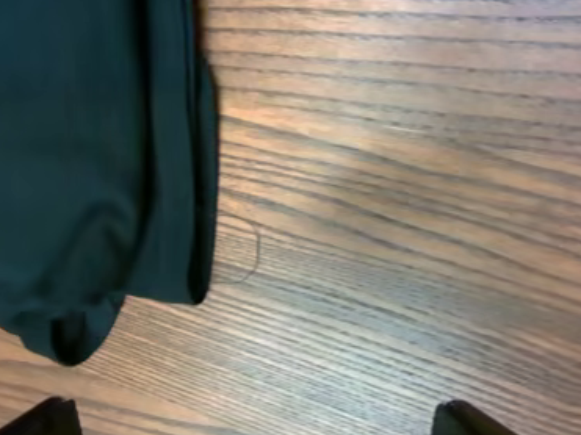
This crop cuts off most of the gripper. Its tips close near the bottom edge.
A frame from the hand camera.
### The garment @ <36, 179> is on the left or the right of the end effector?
left

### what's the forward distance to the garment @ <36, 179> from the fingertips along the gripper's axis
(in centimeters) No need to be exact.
16 centimeters

